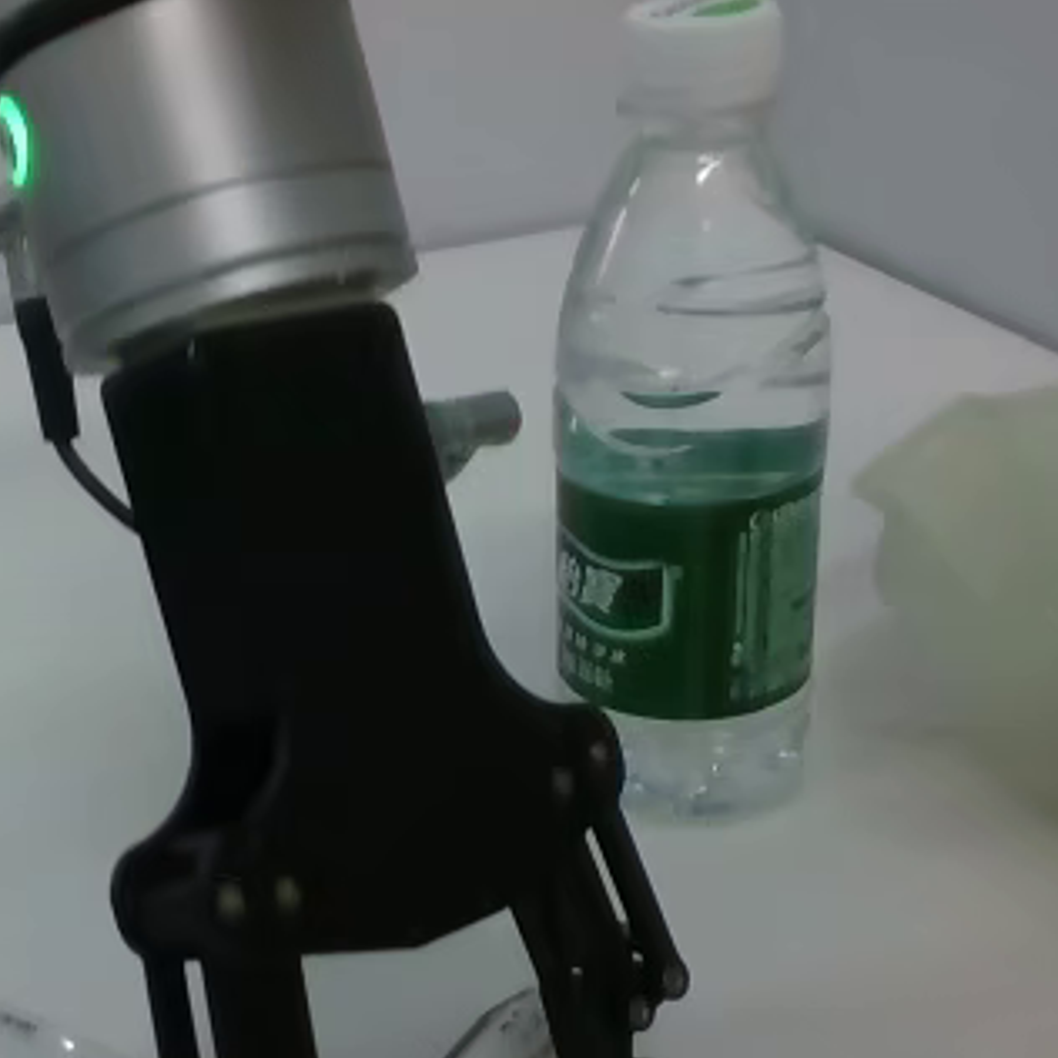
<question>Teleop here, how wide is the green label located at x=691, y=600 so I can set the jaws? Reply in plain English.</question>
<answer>Width-wise, the green label located at x=691, y=600 comes in at 0.06 m.</answer>
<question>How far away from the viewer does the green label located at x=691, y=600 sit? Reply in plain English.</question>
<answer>The green label located at x=691, y=600 lies at roughly 0.45 m from the camera.</answer>
